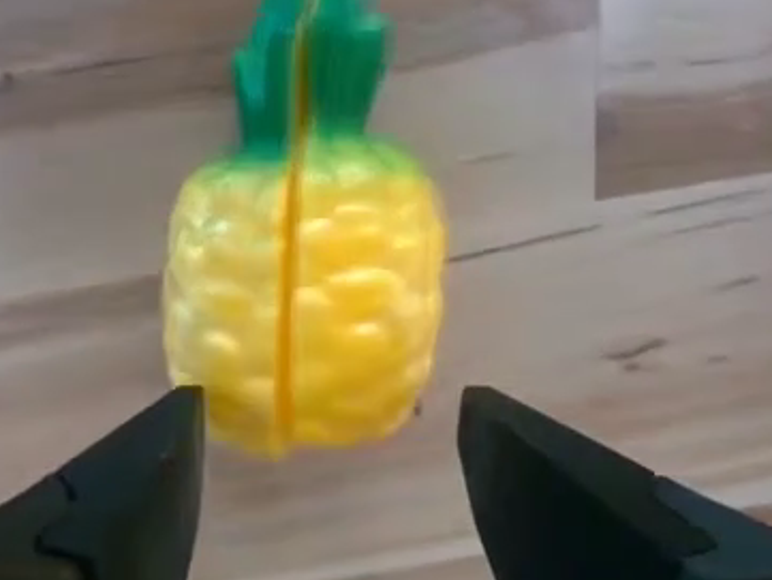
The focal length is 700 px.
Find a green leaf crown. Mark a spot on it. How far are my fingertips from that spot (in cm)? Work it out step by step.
Where the fingertips would meet: at (348, 424), depth ≈ 11.0 cm
Green leaf crown: at (341, 71), depth ≈ 11.1 cm
Forward = object depth − fingertip depth = 11.1 − 11.0 = 0.1 cm
Right of the fingertips ≈ -0.1 cm
Down from the fingertips ≈ -5.6 cm
Total distance = √(forward² + right² + down²) = √(0.1² + (-0.1)² + (-5.6)²) = 5.6 cm
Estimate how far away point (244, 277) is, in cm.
11.1
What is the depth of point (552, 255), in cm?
14.4
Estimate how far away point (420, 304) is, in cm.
11.3
